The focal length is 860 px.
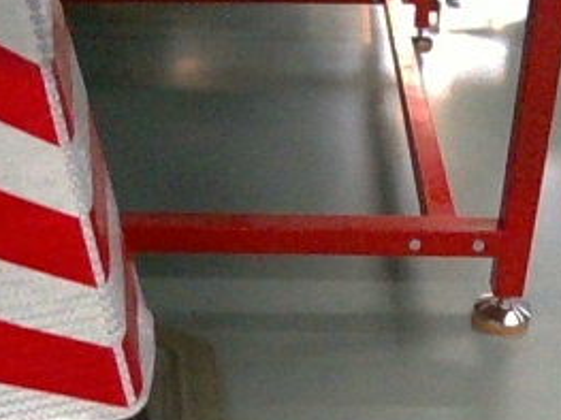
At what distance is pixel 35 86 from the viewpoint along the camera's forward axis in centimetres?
71.6

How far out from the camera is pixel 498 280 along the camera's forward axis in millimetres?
1122

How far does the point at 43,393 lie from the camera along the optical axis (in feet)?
2.618

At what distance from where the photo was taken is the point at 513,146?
3.415 feet

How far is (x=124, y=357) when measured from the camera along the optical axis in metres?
0.815

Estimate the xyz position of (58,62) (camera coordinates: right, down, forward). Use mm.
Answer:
(-186, -122, 740)

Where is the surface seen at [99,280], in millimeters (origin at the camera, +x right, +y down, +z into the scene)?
(-164, 65, 780)

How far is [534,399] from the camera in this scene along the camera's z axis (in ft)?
3.291

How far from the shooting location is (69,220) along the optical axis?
75.5cm

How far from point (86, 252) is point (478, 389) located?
523 mm

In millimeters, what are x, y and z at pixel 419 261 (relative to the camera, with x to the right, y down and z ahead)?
(214, 80, 1315)

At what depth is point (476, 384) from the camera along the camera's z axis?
3.383 feet

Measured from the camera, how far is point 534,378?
1.042 metres
